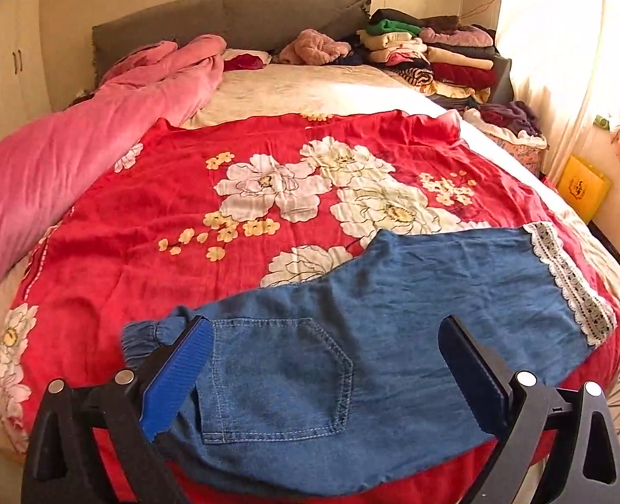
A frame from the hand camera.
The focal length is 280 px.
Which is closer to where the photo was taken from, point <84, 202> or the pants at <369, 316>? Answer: The pants at <369, 316> is closest.
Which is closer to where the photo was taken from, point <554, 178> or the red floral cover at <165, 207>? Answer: The red floral cover at <165, 207> is closest.
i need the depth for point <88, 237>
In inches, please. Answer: Approximately 12.0 inches.
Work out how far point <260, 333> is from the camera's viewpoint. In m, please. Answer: 0.217 metres from the camera.
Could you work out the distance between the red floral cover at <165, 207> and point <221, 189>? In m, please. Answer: Roughly 0.086 metres in a straight line.
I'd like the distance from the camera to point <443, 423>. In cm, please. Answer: Close to 17.4 centimetres.
